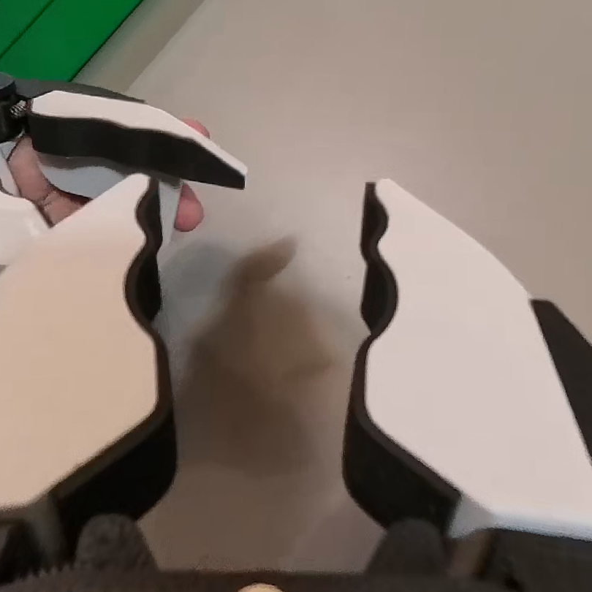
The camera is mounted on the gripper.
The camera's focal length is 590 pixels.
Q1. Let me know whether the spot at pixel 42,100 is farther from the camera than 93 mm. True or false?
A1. true

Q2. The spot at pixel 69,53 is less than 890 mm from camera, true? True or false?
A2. true

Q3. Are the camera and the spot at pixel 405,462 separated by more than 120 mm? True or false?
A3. false

